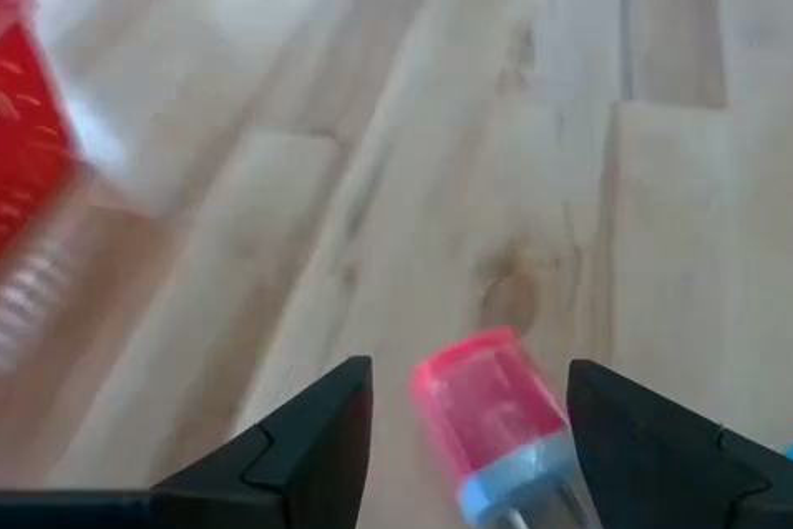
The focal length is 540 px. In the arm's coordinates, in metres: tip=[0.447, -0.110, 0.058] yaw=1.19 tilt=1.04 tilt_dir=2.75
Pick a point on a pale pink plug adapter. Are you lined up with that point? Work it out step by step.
Pale pink plug adapter: pixel (490, 428)
Going straight down, the gripper lands at: (465, 401)
Offset right in the picture ≈ 0.004 m
Offset up in the picture ≈ -0.006 m
Picture right, in the arm's axes = (cos(yaw), sin(yaw)) = (cos(1.19), sin(1.19)) = (0.372, 0.928)
Picture up, in the arm's axes = (-sin(yaw), cos(yaw)) = (-0.928, 0.372)
Move = offset right × picture right + offset up × picture up = 0.004 × (0.372, 0.928) + (-0.006) × (-0.928, 0.372) = (0.007, 0.001) m
Target = tip + move = (0.447, -0.110) + (0.007, 0.001) = (0.454, -0.109) m
Distance to move = √(0.007² + 0.001²) = 0.007 m
Lined up (within 0.02 m)? 0.007 < 0.02, so yes
